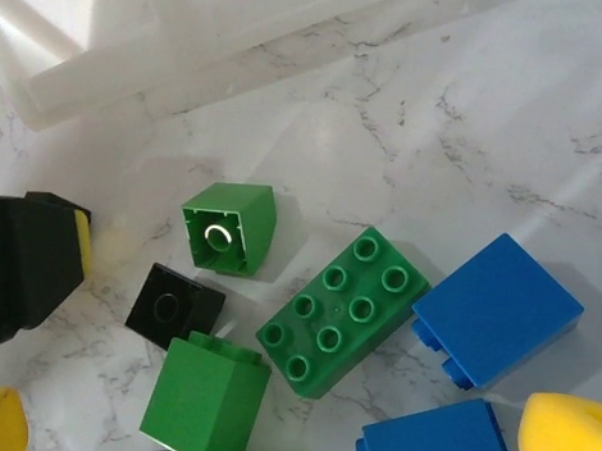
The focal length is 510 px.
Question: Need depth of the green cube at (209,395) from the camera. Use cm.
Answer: 18.6 cm.

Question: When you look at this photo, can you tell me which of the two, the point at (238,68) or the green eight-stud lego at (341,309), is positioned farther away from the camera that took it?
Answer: The point at (238,68).

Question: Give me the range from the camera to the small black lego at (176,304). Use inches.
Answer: 8.5 in.

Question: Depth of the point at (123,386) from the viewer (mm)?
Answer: 239 mm.

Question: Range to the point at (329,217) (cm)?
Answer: 22.6 cm.

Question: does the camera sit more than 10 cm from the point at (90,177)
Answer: Yes.

